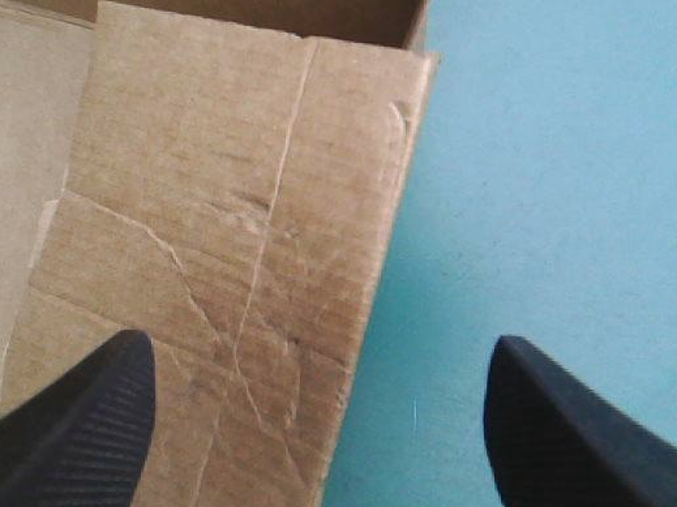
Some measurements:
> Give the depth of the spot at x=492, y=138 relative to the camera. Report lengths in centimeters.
approximately 25.9 cm
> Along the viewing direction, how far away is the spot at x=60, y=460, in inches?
approximately 3.2 in
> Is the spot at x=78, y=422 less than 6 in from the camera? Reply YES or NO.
YES
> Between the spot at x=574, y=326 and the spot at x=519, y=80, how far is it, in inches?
approximately 3.9 in
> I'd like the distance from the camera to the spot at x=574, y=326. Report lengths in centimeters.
approximately 26.1 cm
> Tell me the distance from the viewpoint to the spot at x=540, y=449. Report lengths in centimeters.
approximately 10.0 cm
